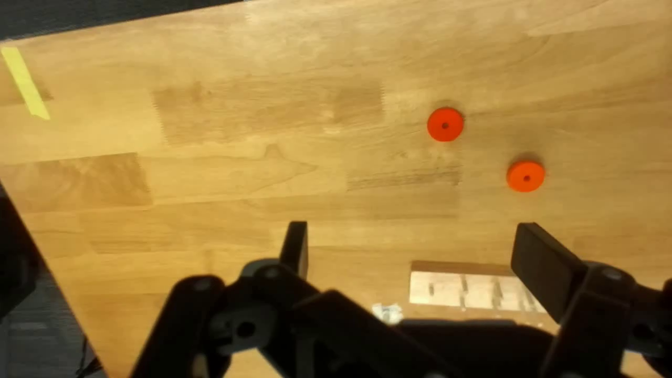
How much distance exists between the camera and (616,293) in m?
0.104

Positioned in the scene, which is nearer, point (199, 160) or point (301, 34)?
point (301, 34)

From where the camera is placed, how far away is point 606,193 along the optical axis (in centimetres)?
43.1

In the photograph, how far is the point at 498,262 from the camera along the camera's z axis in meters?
0.491

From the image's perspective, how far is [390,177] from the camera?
46.0 centimetres

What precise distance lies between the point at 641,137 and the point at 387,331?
0.448 m

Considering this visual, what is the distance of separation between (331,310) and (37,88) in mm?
560

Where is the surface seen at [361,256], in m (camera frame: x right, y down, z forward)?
(0.032, 0.087, 0.516)

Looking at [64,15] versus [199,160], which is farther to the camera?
[64,15]

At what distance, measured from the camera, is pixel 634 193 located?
0.427 m

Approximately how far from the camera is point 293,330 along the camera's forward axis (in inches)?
3.85

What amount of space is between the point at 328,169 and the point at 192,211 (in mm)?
203

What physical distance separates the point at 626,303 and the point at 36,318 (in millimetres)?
2596

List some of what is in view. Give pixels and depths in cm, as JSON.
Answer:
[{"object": "tabletop", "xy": [226, 180], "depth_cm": 49.5}, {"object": "wooden platform", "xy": [479, 294], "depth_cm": 50.2}]

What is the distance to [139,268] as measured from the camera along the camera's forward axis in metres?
0.587

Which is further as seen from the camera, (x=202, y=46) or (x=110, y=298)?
(x=110, y=298)

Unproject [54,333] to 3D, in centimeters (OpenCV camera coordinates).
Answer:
(-149.5, 75.0, 203.8)

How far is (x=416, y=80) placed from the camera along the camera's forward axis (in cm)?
40.7
